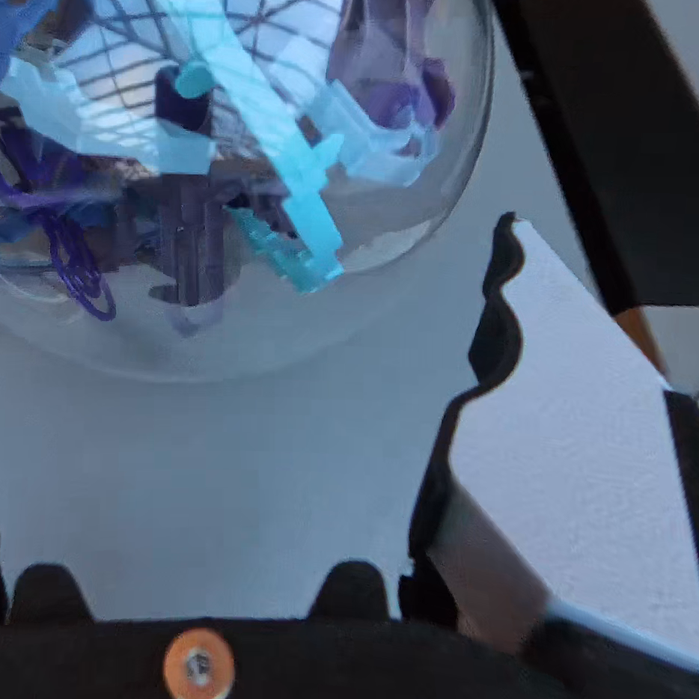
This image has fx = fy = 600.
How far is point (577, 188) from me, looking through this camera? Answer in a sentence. Its depth is about 33.9 centimeters.
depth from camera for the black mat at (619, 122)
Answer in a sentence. That's 35.6 centimeters.
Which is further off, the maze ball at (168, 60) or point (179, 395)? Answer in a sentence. That would be point (179, 395).
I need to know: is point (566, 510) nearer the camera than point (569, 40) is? yes
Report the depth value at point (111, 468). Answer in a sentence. It's roughly 20.1 centimeters from the lens.
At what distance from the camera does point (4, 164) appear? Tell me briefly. About 10.5 centimeters.
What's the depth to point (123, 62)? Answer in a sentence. That's 9.8 centimeters.
